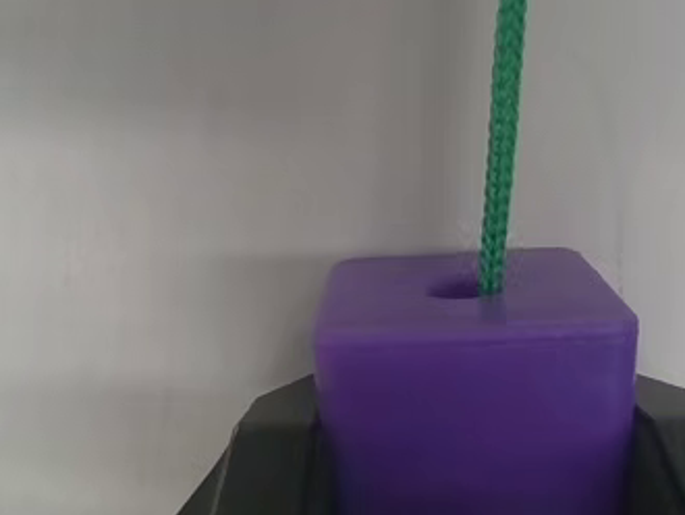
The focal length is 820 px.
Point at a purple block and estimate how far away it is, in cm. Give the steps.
Pixel: (476, 414)
Edge pixels: (326, 430), (629, 422)
Apparent span = √((629 - 326)² + (430 - 422)²) = 303 px
Real span ≈ 2.8 cm
Distance from the camera = focal length · real span / apparent span = 820 · 2.8 / 303 = 7.6 cm
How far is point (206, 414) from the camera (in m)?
0.113
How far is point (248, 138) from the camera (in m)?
0.099
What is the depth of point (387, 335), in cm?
7.4
